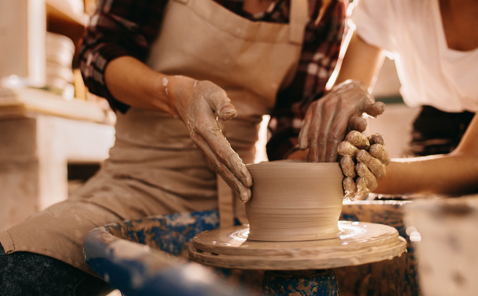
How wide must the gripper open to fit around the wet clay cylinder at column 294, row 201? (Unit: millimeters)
147 mm, roughly.
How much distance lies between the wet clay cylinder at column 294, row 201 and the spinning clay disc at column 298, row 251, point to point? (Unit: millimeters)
Looks like 104 mm.
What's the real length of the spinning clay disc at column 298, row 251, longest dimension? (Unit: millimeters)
close to 290 mm
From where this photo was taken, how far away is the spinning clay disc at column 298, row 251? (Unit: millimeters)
Around 639 mm.
